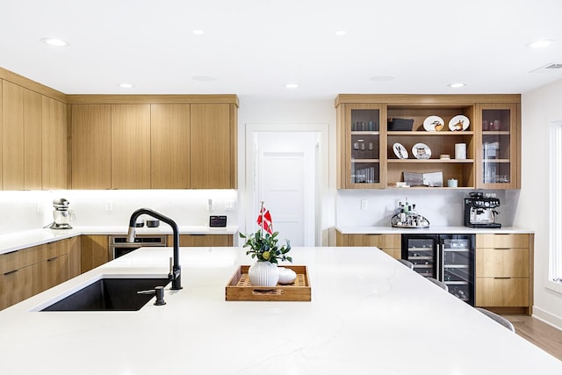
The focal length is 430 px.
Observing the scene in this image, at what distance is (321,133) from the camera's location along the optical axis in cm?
526

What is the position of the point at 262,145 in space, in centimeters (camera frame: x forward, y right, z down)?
(712, -32, -70)

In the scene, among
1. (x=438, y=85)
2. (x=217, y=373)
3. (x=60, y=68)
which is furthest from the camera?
(x=438, y=85)

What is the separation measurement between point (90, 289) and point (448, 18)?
2607 millimetres

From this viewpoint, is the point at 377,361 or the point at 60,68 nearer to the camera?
the point at 377,361

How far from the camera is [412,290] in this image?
1.95 m

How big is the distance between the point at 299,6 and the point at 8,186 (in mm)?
3170

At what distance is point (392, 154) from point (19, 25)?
3881mm

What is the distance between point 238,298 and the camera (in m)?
1.75

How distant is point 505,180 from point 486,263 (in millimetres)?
1001

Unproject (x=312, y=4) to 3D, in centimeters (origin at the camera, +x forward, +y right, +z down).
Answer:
(247, 18, -106)

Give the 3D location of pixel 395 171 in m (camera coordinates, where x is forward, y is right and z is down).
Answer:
(5.20, 1.40, -0.19)

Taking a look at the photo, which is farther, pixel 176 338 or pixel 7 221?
pixel 7 221

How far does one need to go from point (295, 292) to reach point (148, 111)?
3.73m

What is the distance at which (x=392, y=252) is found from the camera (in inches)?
181

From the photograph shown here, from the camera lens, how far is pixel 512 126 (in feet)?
15.9

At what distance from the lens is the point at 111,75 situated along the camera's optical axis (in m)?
4.05

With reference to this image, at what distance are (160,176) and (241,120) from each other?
1190 mm

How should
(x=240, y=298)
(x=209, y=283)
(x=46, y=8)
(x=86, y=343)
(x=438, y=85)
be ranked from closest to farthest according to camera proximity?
(x=86, y=343)
(x=240, y=298)
(x=209, y=283)
(x=46, y=8)
(x=438, y=85)

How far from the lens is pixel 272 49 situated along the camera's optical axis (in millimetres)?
3291

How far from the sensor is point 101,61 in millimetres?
3592

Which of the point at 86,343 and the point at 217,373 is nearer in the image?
the point at 217,373

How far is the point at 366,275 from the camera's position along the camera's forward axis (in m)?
2.28
